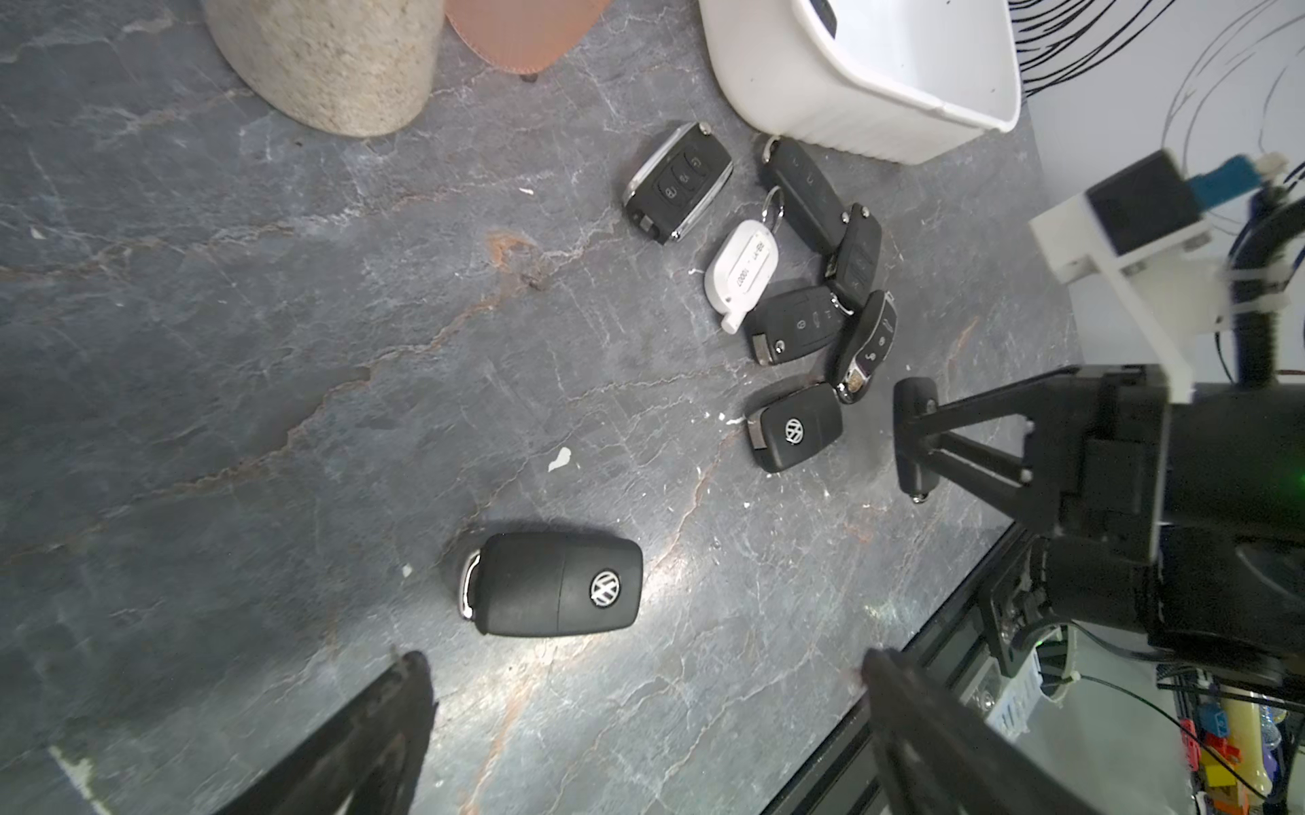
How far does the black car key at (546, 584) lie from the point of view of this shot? Roughly 16.2 cm from the viewpoint.
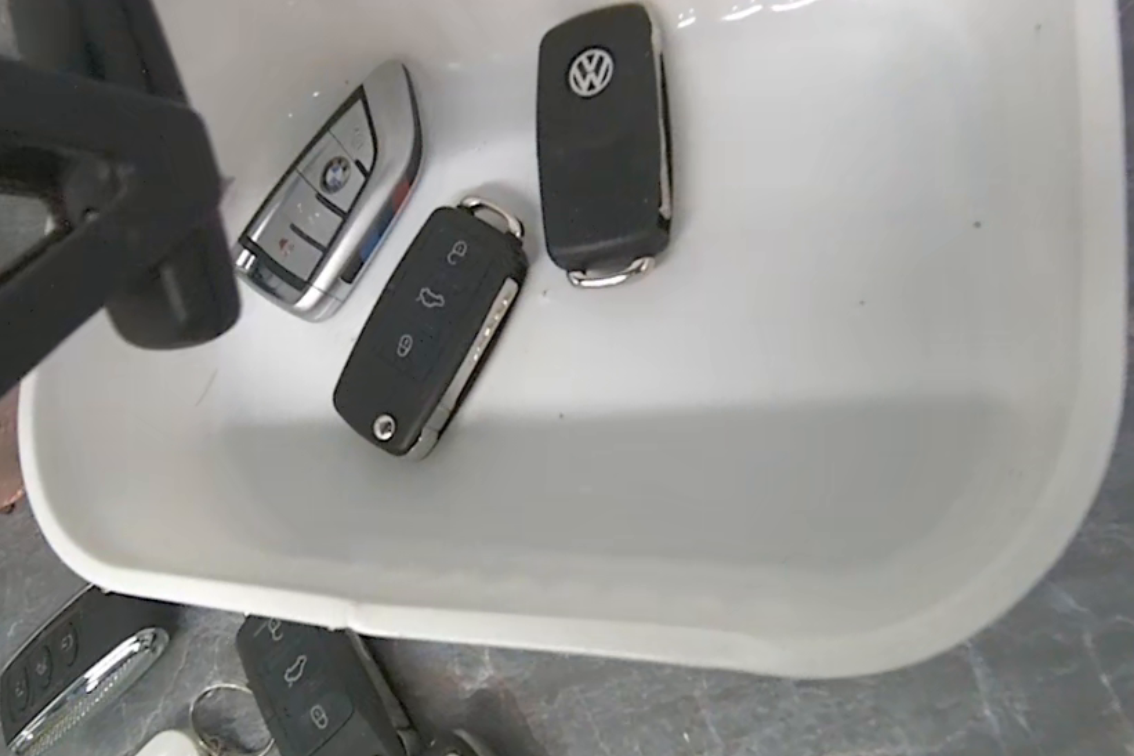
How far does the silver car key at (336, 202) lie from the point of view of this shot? Roughly 27.6 cm from the viewpoint.
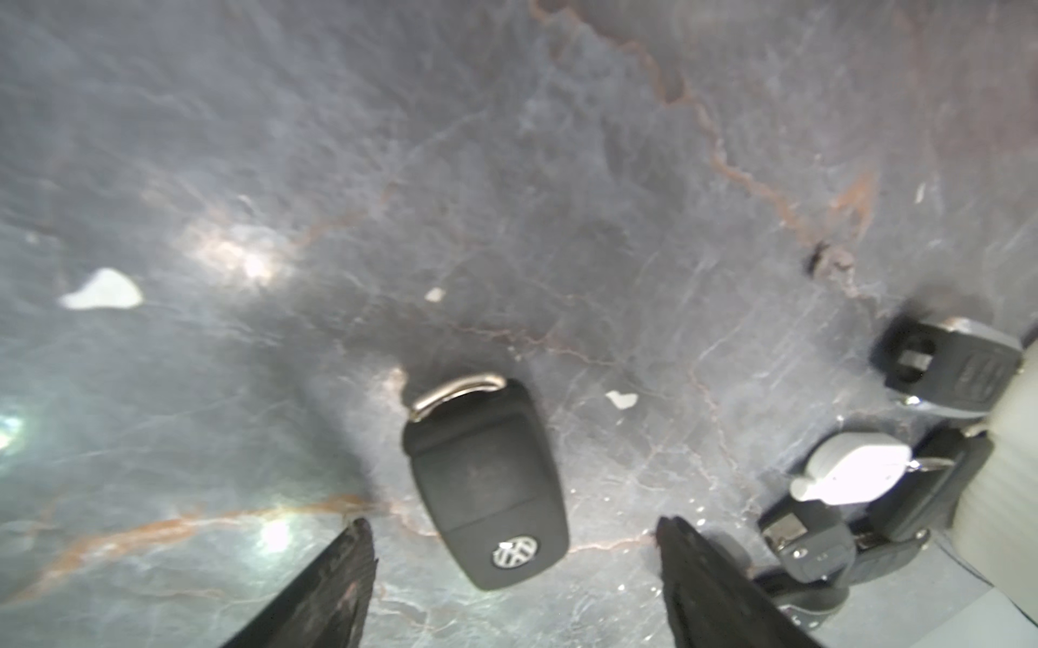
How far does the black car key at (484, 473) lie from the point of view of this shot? Roughly 8.4 cm from the viewpoint.
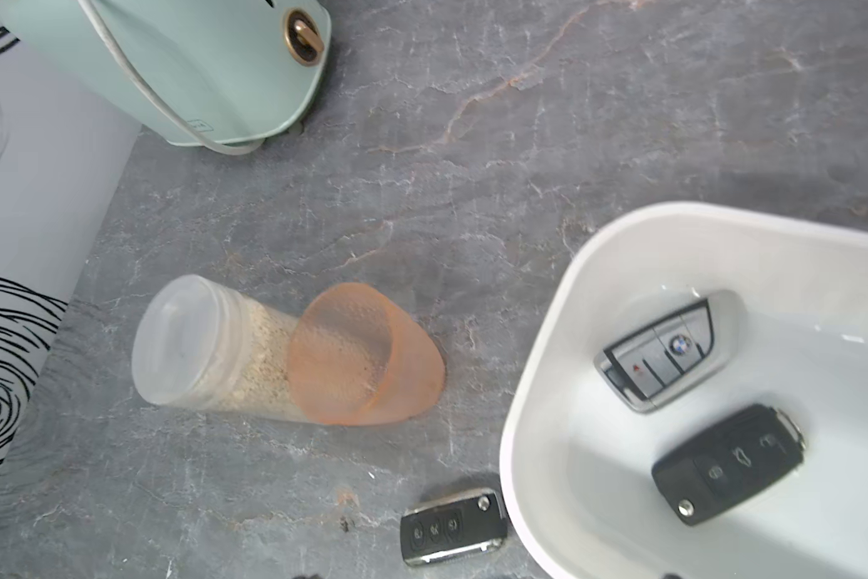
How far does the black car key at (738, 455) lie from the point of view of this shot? Roughly 19.8 cm from the viewpoint.
